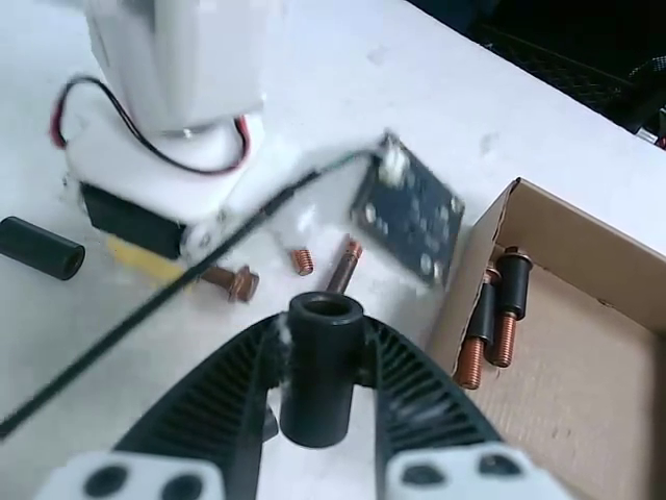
Question: Checking: how far is the gripped sleeve seen at [316, 375] from my camera right now? Reply in plain English.
Answer: Estimated at 120 millimetres.

Question: Give me the range from the camera to the spot at pixel [326, 213]. Reply in plain English.
Answer: Somewhere near 282 millimetres.

Question: What's the distance to the spot at pixel [402, 198] from the camera position? Reply in plain English.
Answer: Looks like 286 millimetres.

Question: the camera and the spot at pixel [509, 389] more than 130 millimetres apart? (Y/N)
Answer: Y

